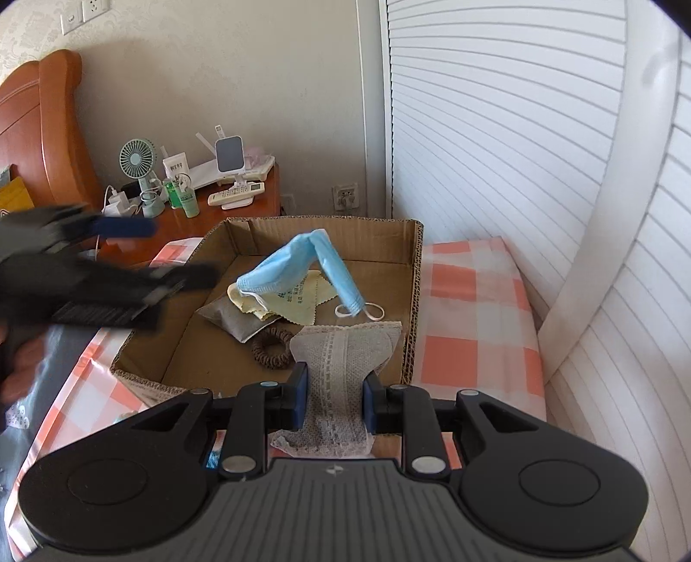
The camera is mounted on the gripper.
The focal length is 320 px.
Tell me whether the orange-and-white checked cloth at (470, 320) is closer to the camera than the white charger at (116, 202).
yes

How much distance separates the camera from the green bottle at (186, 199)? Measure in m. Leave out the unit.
0.653

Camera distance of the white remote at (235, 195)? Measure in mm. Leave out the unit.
678

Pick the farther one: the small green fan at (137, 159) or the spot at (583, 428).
small green fan at (137, 159)

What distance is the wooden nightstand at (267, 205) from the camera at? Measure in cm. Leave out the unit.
68.0

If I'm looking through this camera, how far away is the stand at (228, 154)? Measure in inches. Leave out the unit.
25.5

